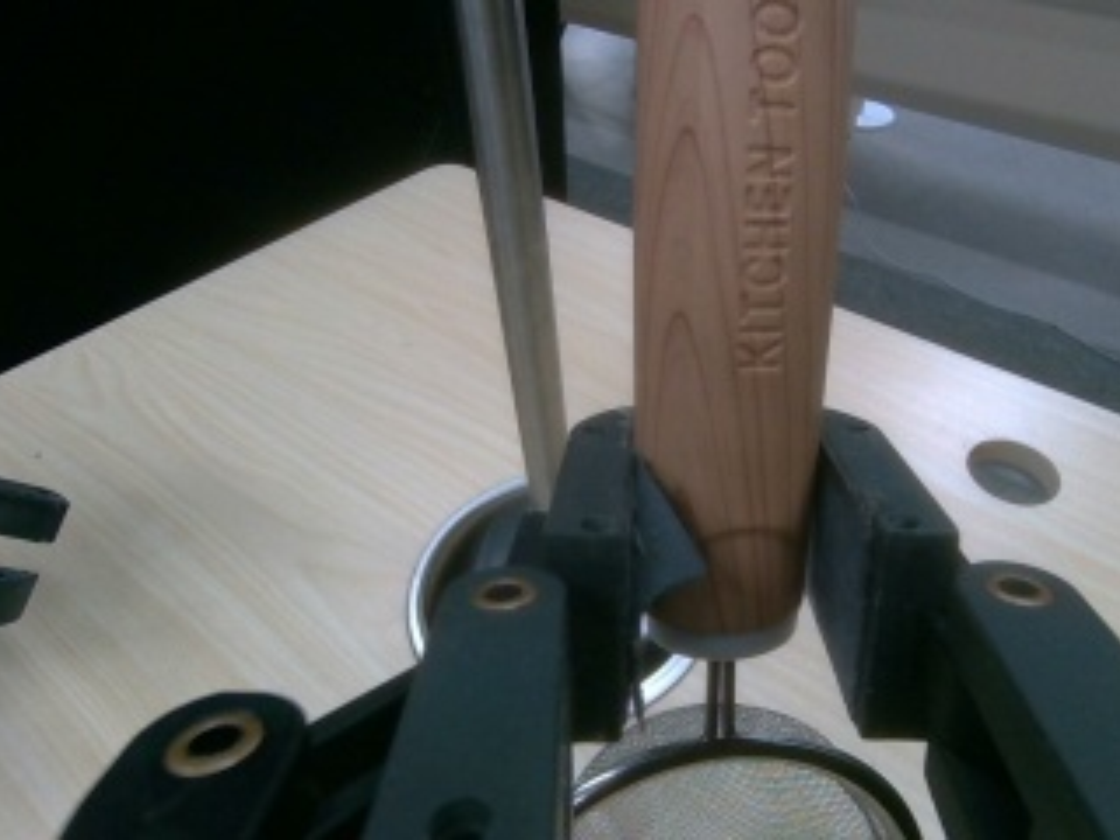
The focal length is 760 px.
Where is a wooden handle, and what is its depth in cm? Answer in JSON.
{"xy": [740, 61], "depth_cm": 7.8}
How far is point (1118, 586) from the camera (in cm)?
37.5
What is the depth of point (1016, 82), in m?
1.488
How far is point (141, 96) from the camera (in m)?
1.062
